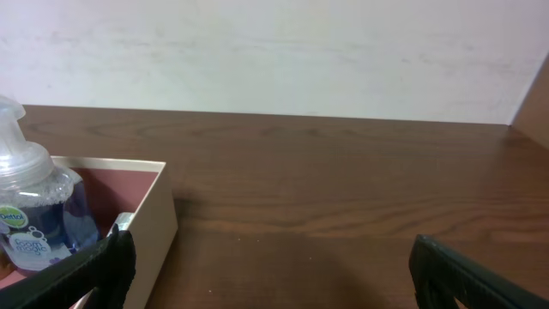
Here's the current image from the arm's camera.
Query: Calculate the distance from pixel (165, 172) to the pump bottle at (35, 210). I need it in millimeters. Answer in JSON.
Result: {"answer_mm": 102}
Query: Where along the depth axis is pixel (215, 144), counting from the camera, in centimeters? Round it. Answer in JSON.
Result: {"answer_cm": 49}
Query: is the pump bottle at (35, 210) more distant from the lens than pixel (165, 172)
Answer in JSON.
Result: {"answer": false}
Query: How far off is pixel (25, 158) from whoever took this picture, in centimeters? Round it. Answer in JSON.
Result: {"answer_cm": 21}
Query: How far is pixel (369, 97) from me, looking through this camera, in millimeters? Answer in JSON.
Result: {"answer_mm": 593}
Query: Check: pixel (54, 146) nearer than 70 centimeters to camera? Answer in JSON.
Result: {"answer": true}
